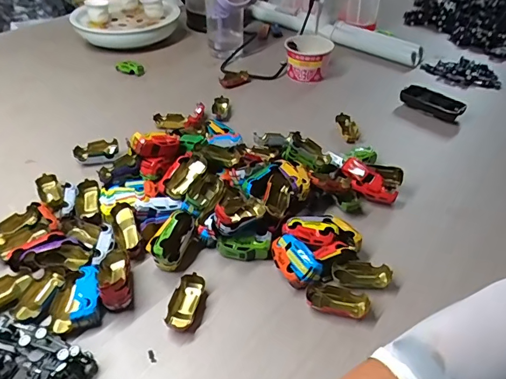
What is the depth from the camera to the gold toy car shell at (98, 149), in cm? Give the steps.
Opposite edges: (73, 156), (119, 147)
Physical size parallel to the image plane ≈ 7.1 cm
Size in pixels = √((119 − 73)² + (156 − 147)²) = 47 px
Focal length ≈ 410 px
Distance from the camera = focal length × physical size / size in pixels = 410 × 7.1 / 47 = 61.9 cm
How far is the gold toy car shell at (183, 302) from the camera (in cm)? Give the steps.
Opposite edges: (196, 272), (176, 331)
Physical size parallel to the image plane ≈ 6.5 cm
Size in pixels = √((196 − 176)² + (331 − 272)²) = 62 px
Distance from the camera = focal length × physical size / size in pixels = 410 × 6.5 / 62 = 43.0 cm
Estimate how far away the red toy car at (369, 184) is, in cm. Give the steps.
Opposite edges: (342, 165), (395, 200)
Physical size parallel to the image plane ≈ 8.6 cm
Size in pixels = √((395 − 342)² + (200 − 165)²) = 64 px
Distance from the camera = focal length × physical size / size in pixels = 410 × 8.6 / 64 = 55.1 cm
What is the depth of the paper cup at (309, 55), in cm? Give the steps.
Opposite edges: (284, 45), (334, 45)
Physical size parallel to the image plane ≈ 9.9 cm
Size in pixels = 334 − 284 = 50 px
Distance from the camera = focal length × physical size / size in pixels = 410 × 9.9 / 50 = 81.2 cm
